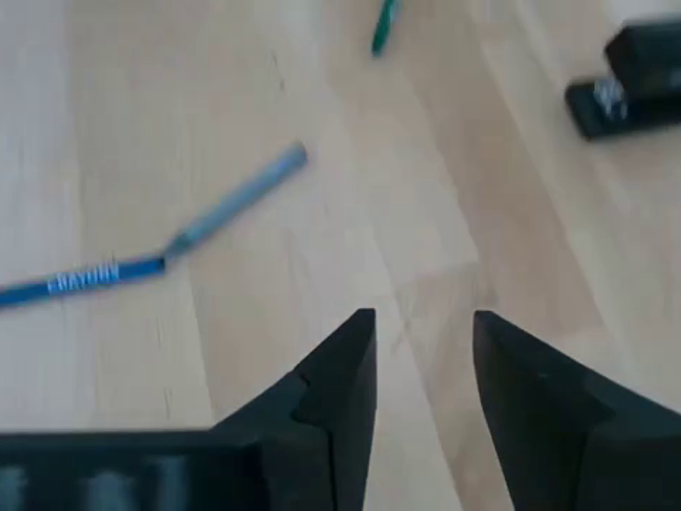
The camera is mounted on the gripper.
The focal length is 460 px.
Would a leftward swipe starting at the blue stick @ (64, 281), as seen by the camera, head toward the grey stick @ (237, 198)?
Options: yes | no
no
In a copy of this image mirrored top-to-bottom, is the blue stick @ (64, 281) to the right or left of the grey stick @ (237, 198)?
Options: right | left
left
With a gradient filter shading the upper part of the frame, which of the blue stick @ (64, 281) or the grey stick @ (237, 198) receives heavier shading?
Options: the blue stick | the grey stick
the grey stick
